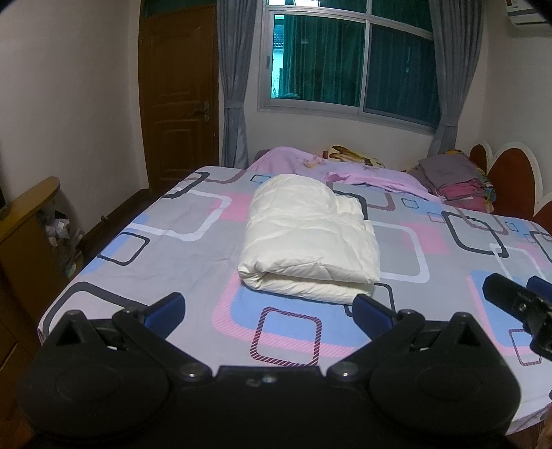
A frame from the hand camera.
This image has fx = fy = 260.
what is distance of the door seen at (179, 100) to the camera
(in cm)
197 centimeters
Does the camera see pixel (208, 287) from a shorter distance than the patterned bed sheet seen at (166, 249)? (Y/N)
Y
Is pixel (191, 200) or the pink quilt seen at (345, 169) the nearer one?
pixel (191, 200)
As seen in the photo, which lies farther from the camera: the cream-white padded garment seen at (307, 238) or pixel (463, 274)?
pixel (463, 274)
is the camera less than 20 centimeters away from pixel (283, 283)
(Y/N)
N
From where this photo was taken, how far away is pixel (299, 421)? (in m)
0.04 meters
